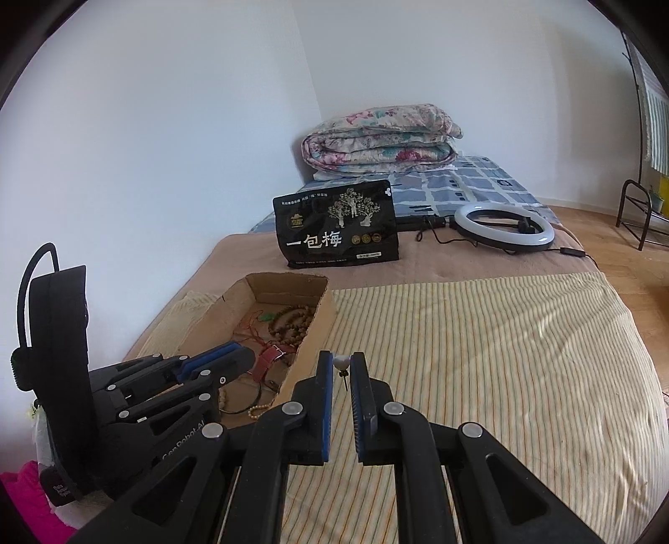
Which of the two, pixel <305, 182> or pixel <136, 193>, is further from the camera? pixel <305, 182>
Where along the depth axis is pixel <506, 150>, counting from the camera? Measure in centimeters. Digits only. 118.2
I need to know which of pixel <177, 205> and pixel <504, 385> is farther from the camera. pixel <177, 205>
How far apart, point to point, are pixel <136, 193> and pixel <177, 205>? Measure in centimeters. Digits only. 13.4
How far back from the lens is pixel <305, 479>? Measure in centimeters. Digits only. 20.7
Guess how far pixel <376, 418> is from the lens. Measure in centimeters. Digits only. 7.0
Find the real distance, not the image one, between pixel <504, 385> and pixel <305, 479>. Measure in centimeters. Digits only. 24.0
